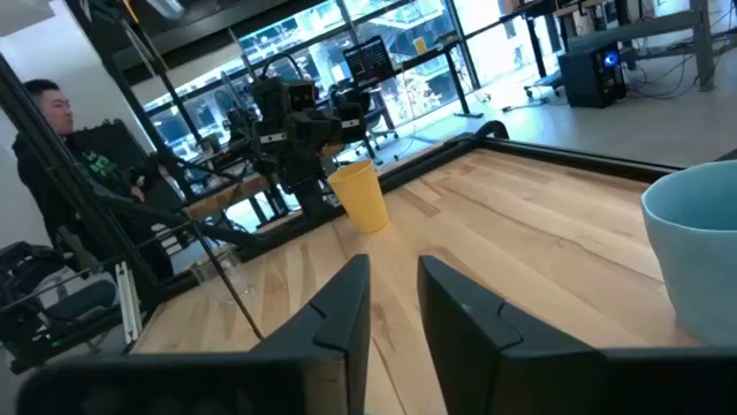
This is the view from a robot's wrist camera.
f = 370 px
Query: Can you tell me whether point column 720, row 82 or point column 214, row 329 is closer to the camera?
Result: point column 214, row 329
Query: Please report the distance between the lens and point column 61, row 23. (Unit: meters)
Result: 3.357 m
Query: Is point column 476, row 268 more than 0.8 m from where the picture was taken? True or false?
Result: false
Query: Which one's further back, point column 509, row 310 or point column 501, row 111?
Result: point column 501, row 111
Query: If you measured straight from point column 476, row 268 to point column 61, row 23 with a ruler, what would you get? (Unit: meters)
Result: 4.450 m
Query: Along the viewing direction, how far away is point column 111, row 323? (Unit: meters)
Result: 0.720 m
